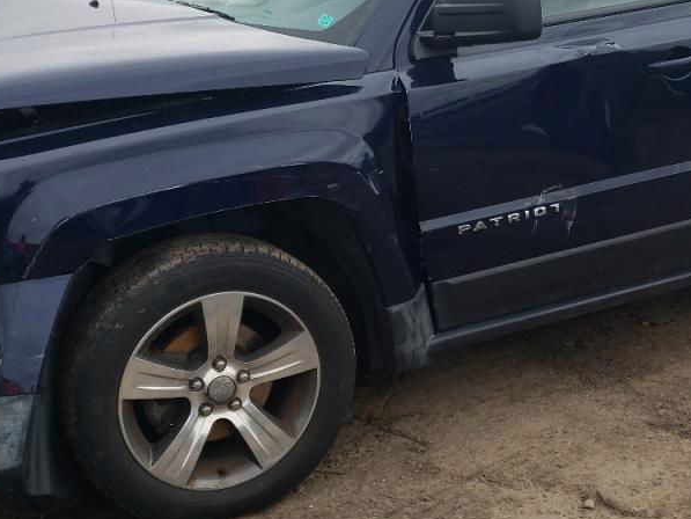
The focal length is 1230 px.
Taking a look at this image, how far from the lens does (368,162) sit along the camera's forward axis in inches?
136

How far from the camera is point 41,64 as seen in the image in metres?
3.29

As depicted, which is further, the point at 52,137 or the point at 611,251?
the point at 611,251

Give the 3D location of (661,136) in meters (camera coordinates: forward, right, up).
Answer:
(3.91, 1.03, 0.40)

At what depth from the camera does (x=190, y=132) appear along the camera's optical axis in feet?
10.7

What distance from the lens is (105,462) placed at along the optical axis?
3.28 metres

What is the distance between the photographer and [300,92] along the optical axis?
3.43 metres

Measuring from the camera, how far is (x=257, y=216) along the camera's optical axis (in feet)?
11.7

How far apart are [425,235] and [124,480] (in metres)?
1.09

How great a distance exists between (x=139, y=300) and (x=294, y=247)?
60cm

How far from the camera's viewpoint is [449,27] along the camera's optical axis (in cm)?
345

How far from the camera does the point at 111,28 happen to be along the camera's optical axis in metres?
3.70

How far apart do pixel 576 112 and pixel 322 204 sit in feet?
2.88

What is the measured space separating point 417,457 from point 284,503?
477mm

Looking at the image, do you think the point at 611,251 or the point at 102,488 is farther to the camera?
the point at 611,251

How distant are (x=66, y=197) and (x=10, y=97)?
0.28 meters

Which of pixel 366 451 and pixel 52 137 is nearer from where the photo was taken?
pixel 52 137

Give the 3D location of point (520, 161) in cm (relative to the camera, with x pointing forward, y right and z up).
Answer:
(369, 53, 30)

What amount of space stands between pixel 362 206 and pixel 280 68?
0.45m

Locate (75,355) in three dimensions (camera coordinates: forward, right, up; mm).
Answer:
(3231, -685, -243)

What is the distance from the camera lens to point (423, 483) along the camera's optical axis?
12.1 feet
